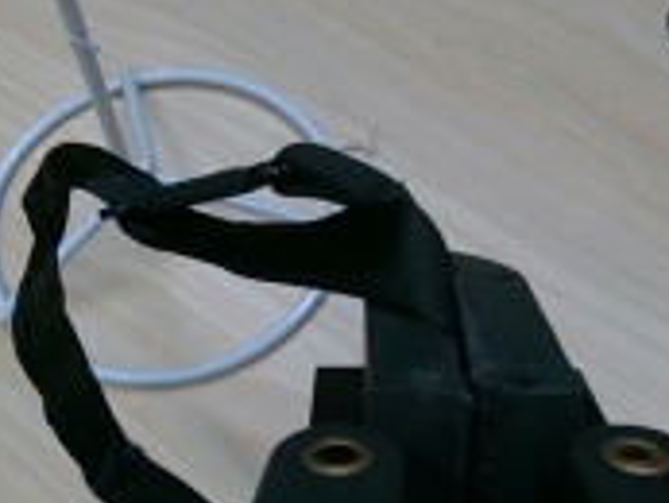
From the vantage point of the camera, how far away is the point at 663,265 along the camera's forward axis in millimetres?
309

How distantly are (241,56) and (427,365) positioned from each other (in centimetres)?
29.7

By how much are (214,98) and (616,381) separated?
0.194 metres

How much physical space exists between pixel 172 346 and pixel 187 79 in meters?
0.120

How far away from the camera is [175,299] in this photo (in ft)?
0.994

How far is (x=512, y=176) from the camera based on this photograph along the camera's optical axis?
330mm

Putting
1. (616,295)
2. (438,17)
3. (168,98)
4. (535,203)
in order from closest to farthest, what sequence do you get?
1. (616,295)
2. (535,203)
3. (168,98)
4. (438,17)

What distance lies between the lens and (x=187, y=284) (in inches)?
12.07

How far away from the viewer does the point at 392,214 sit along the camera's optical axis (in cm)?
11.8

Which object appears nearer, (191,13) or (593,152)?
(593,152)

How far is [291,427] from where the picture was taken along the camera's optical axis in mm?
277

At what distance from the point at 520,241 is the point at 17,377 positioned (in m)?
0.186

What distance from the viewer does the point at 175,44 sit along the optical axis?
0.367 metres

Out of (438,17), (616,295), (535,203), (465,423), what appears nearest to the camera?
(465,423)

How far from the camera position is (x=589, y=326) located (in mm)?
296

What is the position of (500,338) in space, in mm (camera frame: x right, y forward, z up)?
(18, 88, -9)

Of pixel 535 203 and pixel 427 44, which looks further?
pixel 427 44

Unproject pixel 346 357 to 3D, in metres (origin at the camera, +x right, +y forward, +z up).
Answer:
(0.004, 0.291, -0.037)

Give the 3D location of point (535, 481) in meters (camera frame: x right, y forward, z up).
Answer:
(0.019, 0.079, -0.022)

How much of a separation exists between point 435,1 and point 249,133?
10.9cm

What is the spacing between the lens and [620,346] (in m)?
0.293

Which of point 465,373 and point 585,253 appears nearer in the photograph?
point 465,373

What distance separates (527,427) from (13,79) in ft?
1.083
